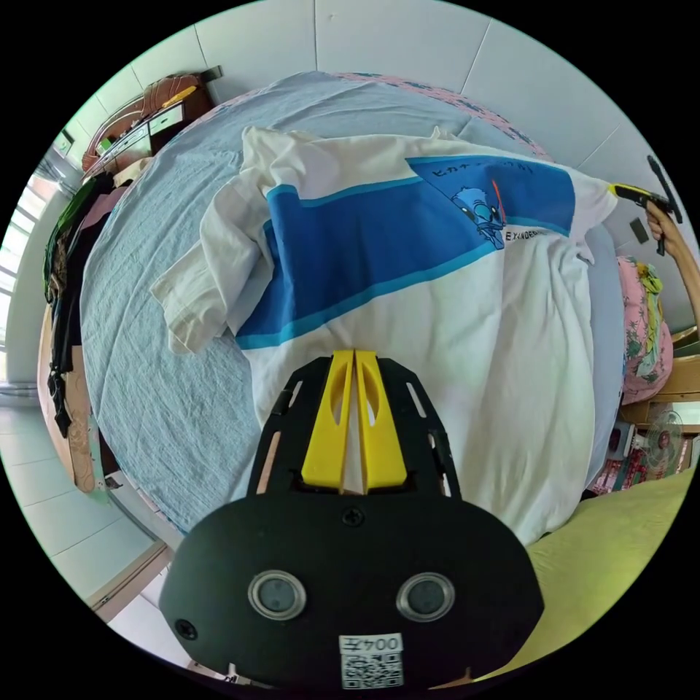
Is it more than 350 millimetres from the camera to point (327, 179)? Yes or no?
no
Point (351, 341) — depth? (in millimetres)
Maybe 204 millimetres.
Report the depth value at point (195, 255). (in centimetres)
It's about 20.9 centimetres away.
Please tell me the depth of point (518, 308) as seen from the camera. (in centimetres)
Point (518, 308) sits about 21.3 centimetres away.
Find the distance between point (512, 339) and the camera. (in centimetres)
About 20.9 centimetres from the camera.
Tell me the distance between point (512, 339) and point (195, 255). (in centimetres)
roughly 42.5 centimetres
